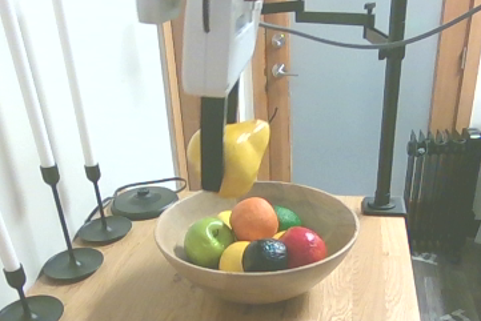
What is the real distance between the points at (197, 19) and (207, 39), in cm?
1.6
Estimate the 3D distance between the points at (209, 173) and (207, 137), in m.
0.039
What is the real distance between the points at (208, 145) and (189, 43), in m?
0.112
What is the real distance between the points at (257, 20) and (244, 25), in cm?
8.3
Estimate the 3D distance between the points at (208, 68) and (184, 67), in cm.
1.9
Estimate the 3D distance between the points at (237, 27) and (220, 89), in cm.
7.3
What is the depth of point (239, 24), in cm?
45.6
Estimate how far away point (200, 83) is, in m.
0.411
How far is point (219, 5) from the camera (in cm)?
39.0
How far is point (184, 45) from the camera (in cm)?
40.2
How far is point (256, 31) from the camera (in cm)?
56.3
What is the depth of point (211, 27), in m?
0.394
